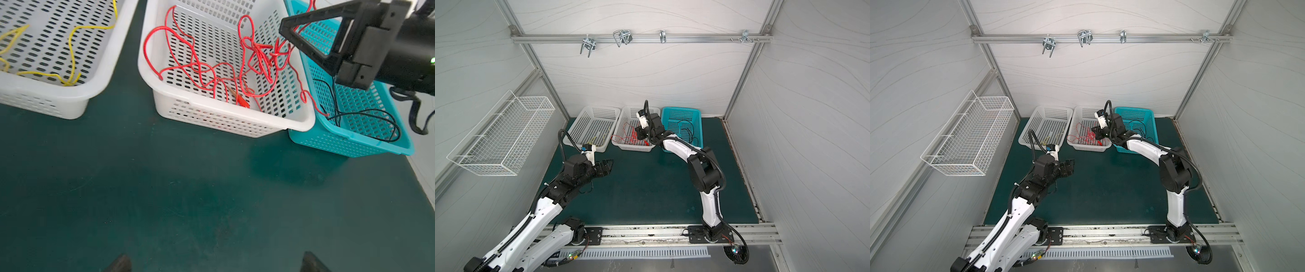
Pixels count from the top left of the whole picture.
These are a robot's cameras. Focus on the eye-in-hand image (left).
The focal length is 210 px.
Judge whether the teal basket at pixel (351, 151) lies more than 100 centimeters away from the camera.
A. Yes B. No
B. No
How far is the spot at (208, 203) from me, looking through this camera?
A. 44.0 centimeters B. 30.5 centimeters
B. 30.5 centimeters
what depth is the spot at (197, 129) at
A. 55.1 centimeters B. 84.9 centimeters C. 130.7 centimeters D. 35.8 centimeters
D. 35.8 centimeters
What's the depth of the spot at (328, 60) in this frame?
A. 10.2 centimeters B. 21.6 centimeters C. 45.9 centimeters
B. 21.6 centimeters
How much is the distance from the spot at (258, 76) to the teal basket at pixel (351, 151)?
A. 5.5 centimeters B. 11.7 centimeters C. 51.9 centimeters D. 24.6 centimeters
D. 24.6 centimeters
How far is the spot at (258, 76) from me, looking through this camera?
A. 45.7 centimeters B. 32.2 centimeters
A. 45.7 centimeters
